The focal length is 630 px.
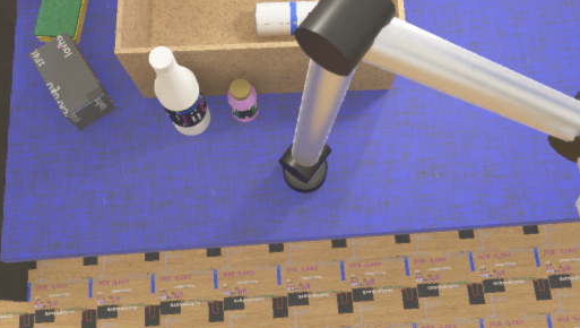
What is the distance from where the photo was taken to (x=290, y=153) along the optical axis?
0.87m

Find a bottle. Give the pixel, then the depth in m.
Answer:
[243,101], 0.929 m

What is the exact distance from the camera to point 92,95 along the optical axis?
3.097ft

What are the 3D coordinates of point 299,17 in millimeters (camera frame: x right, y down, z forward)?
(14, -233, 988)

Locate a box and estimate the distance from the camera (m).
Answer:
(72,82), 0.951 m

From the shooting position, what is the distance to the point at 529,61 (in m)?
1.02

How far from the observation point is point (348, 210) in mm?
960

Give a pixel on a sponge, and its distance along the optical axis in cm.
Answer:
(62, 9), 102.9 cm

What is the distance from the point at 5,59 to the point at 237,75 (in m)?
0.92

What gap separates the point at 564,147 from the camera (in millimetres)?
628

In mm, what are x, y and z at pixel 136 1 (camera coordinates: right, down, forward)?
(-237, -250, 945)

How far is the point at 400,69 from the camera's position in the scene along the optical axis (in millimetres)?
485

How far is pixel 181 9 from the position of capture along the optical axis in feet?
3.45

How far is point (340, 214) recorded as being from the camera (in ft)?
3.15
